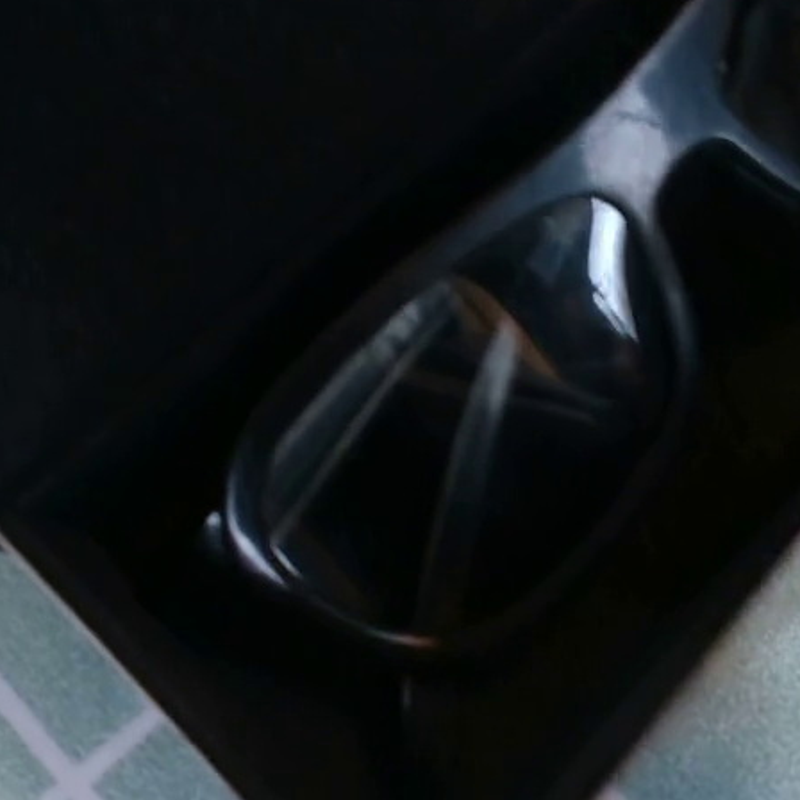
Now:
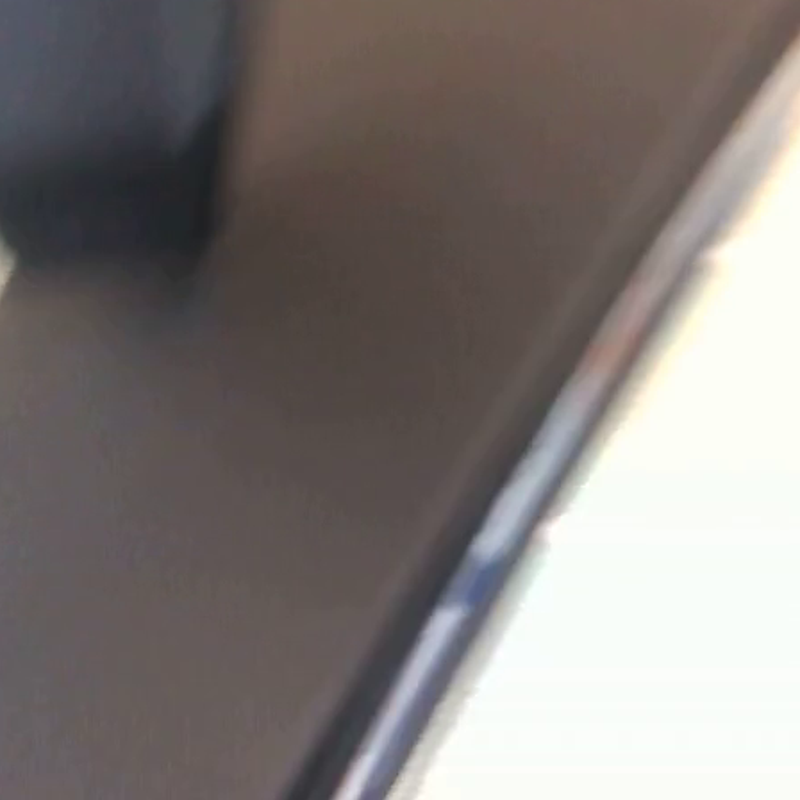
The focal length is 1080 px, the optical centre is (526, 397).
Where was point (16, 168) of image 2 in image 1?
out of view
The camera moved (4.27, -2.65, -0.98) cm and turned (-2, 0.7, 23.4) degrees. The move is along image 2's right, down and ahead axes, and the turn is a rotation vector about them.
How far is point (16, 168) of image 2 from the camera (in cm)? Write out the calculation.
Match in image 1: out of view, so can't triangulate
Depth ≈ 9.4 cm
